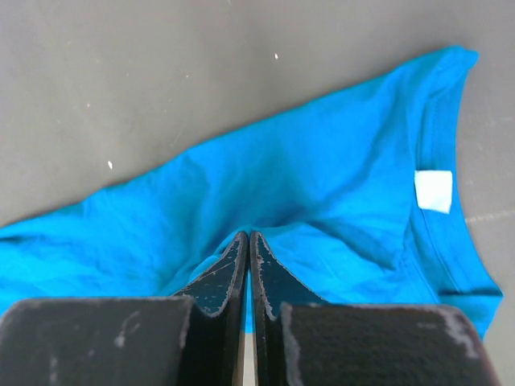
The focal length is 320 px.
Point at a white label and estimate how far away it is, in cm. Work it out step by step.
Location: (433, 184)
Opposite edges: (433, 170), (433, 210)
Size in the image = 210 - 170 = 40 px
Actual size ≈ 2.5 cm
Depth = focal length × actual size / size in the image = 320 × 2.5 / 40 = 20.0 cm
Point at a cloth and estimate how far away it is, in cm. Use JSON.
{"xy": [317, 176], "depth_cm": 20.5}
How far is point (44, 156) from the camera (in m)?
0.29
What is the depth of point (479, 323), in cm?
21.2
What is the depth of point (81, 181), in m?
0.29
